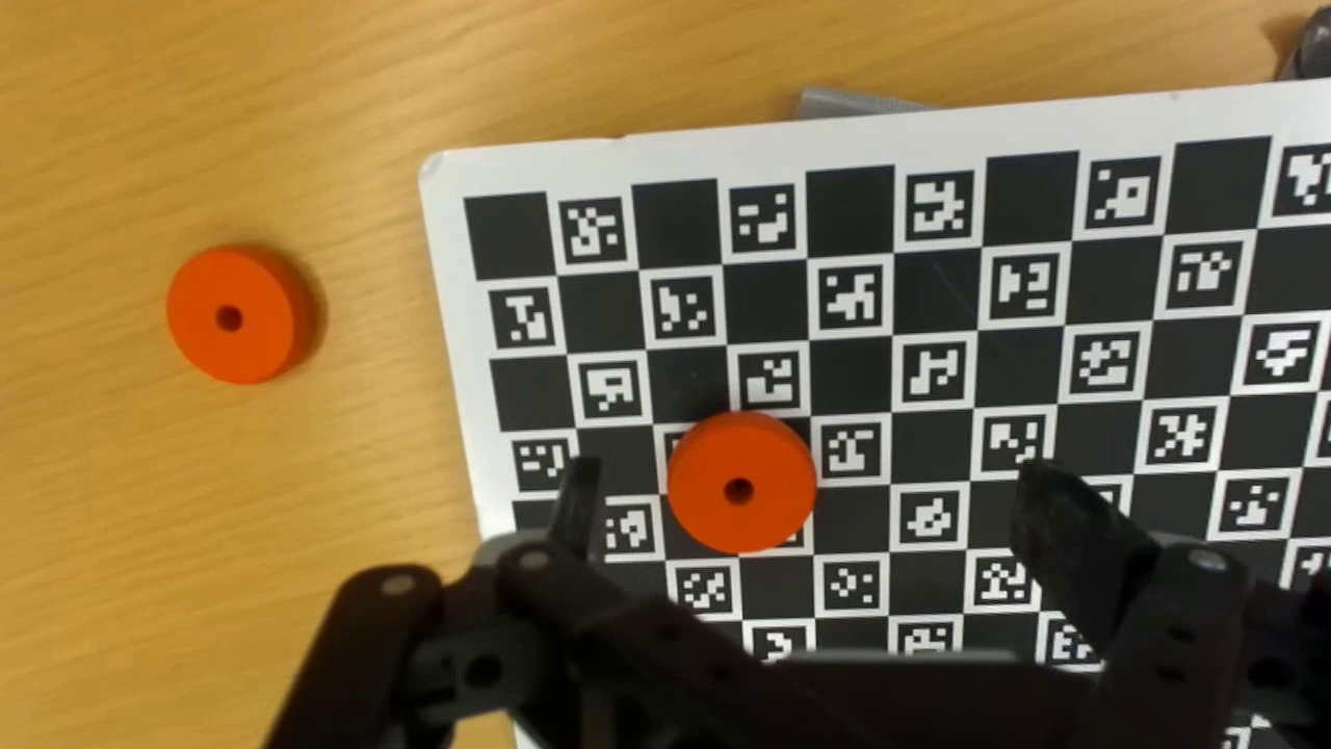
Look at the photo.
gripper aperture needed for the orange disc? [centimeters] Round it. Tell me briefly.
The span of the orange disc from edge to edge is 4 cm.

